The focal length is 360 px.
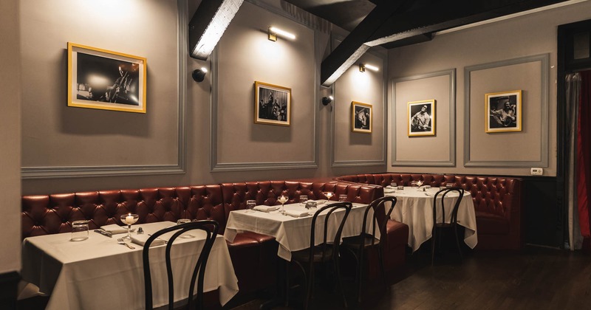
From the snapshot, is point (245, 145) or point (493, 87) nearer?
point (245, 145)

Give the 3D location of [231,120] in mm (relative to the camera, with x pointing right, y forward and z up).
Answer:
(-804, 4547, 432)

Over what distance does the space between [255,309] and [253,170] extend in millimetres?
2031

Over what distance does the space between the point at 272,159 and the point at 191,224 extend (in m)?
3.16

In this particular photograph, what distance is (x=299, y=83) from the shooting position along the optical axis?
5.45 m

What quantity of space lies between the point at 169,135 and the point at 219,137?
2.11 ft

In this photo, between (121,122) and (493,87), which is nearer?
(121,122)

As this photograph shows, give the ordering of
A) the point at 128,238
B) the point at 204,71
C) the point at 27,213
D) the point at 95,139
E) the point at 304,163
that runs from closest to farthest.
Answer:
the point at 128,238 → the point at 27,213 → the point at 95,139 → the point at 204,71 → the point at 304,163

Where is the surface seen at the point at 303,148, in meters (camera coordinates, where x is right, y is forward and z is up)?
(0.12, 5.49, 0.10)

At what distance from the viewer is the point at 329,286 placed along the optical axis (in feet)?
11.7

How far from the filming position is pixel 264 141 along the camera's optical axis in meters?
4.96

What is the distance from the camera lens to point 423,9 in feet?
15.1

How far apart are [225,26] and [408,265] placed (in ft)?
11.4

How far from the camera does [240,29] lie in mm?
4621

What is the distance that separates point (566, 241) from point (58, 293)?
6182 mm

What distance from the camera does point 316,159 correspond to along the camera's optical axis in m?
5.69

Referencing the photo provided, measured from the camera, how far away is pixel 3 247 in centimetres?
144

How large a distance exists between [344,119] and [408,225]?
94.8 inches

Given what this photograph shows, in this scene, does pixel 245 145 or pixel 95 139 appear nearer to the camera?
pixel 95 139

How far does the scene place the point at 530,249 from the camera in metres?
5.23

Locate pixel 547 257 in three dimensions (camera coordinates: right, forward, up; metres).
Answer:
(3.31, 4.74, -1.35)

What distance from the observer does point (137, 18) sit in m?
3.70

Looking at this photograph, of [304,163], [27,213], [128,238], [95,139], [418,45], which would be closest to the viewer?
[128,238]
